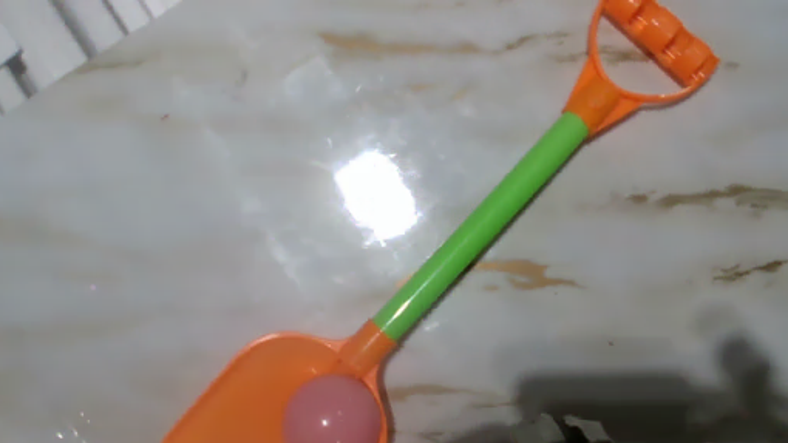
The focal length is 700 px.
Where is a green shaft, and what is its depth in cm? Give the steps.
Location: (555, 147)
Edge pixels: (383, 332), (580, 121)
Apparent size = sqrt((580 - 383)^2 + (332 - 121)^2) = 289 px
Physical size ≈ 16.5 cm
Distance = focal length * physical size / apparent size = 700 * 16.5 / 289 = 40.0 cm
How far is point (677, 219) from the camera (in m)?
0.42
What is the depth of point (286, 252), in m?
0.42
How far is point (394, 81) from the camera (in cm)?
42.3
